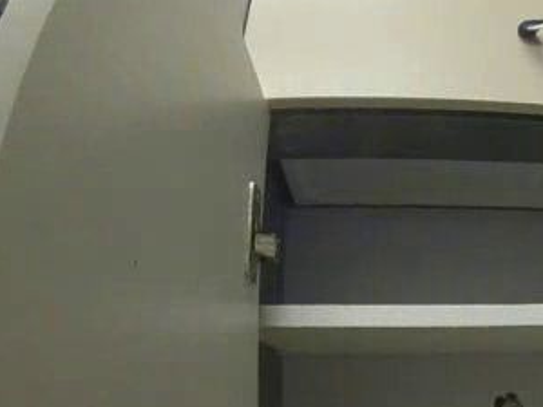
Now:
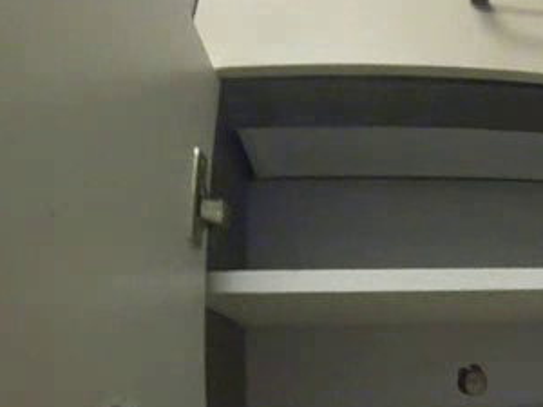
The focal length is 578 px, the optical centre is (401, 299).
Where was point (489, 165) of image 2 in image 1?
[527, 194]
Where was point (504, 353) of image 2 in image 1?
[539, 382]
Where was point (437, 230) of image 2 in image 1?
[474, 258]
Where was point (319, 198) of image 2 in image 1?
[357, 225]
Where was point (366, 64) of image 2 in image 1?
[417, 97]
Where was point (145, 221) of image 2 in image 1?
[209, 258]
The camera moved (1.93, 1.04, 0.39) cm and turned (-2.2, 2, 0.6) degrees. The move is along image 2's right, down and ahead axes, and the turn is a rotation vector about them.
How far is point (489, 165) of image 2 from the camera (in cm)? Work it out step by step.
Match in image 1: (527, 194)
Lens distortion: too large to triangulate
Depth ≈ 59.6 cm
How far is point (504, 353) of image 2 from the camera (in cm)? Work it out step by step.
Match in image 1: (539, 382)
Lens distortion: too large to triangulate
Depth ≈ 62.7 cm
